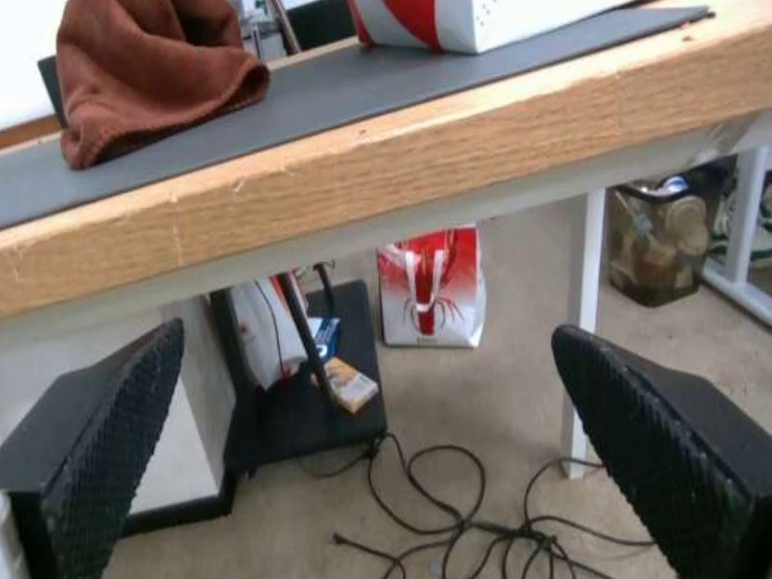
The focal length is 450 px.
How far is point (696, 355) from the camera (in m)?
1.20
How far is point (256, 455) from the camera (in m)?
1.18
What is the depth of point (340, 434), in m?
1.16
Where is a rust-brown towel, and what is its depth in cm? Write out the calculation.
Position in the image: (152, 61)
Opposite edges: (60, 83), (235, 14)
Apparent size = √((235 - 60)² + (83 - 14)²) = 188 px
Physical size ≈ 12.5 cm
Depth = focal length × physical size / apparent size = 450 × 12.5 / 188 = 29.9 cm
